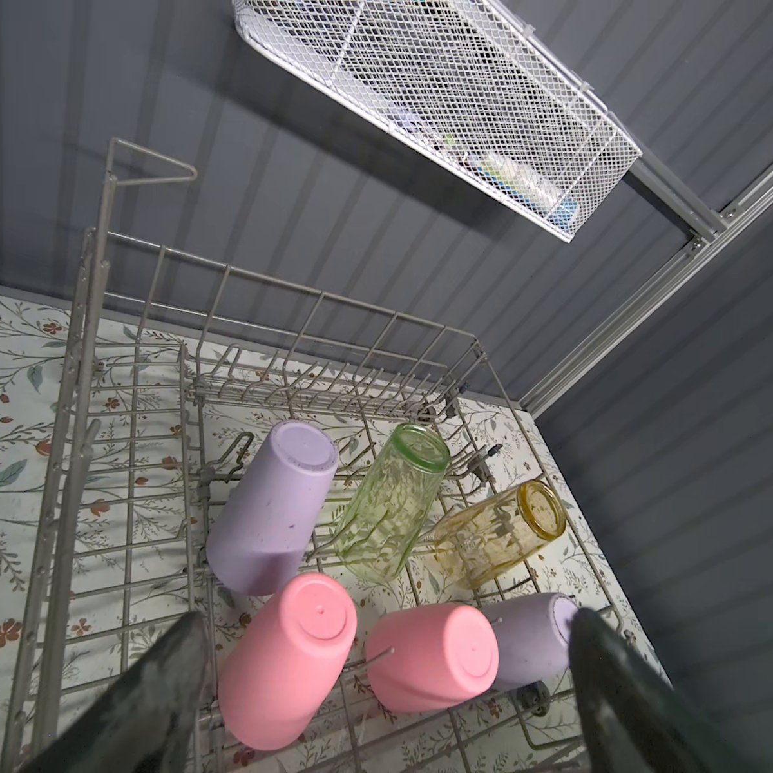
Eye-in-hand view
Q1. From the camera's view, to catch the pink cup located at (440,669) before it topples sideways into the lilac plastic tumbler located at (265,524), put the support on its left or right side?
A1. left

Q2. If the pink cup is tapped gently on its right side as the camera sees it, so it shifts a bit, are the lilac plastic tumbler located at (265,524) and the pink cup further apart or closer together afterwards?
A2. closer together

